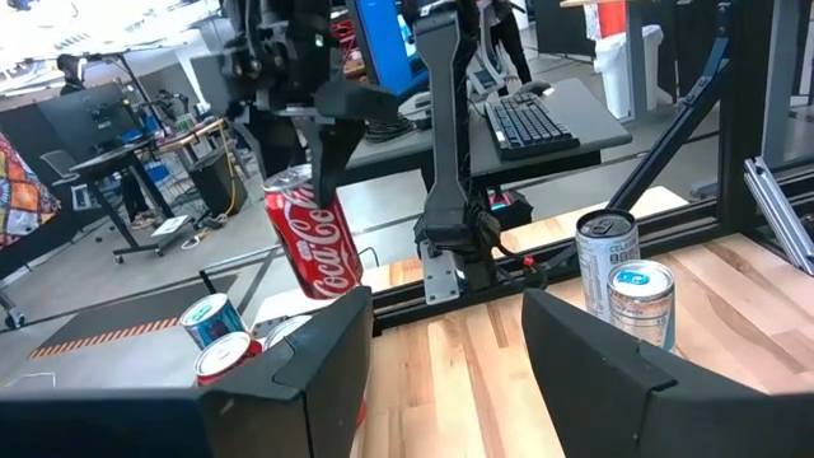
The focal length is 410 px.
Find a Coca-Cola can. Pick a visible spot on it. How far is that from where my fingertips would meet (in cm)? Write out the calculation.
Where the fingertips would meet: pixel (449, 304), depth ≈ 11.0 cm
Coca-Cola can: pixel (312, 228), depth ≈ 36.3 cm
Forward = object depth − fingertip depth = 36.3 − 11.0 = 25.3 cm
Right of the fingertips ≈ -9.7 cm
Down from the fingertips ≈ -2.3 cm
Total distance = √(forward² + right² + down²) = √(25.3² + (-9.7)² + (-2.3)²) = 27.2 cm
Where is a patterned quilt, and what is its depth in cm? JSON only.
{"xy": [29, 204], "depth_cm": 465.5}
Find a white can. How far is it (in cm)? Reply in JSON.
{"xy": [640, 280], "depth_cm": 35.4}
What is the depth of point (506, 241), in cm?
71.5
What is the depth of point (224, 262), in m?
3.231
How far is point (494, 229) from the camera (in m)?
0.565
